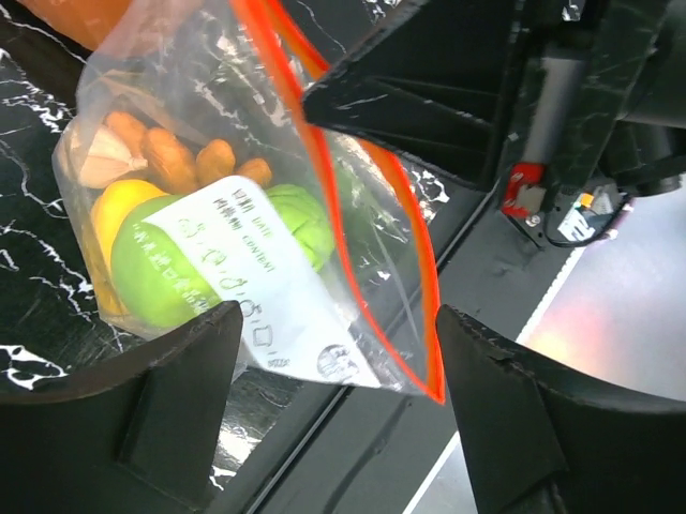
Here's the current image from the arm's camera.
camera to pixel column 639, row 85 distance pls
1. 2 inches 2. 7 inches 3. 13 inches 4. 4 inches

4. 4 inches

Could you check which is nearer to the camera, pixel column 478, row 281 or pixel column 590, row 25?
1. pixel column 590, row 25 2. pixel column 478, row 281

1. pixel column 590, row 25

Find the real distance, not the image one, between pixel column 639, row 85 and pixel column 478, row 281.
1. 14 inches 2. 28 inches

1. 14 inches

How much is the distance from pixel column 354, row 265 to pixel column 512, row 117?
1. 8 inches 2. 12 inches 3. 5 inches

2. 12 inches

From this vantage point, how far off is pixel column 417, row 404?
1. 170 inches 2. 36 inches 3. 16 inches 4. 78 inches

3. 16 inches

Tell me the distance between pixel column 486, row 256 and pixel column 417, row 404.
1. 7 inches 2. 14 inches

1. 7 inches

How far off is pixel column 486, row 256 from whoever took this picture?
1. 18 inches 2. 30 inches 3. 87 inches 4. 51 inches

1. 18 inches

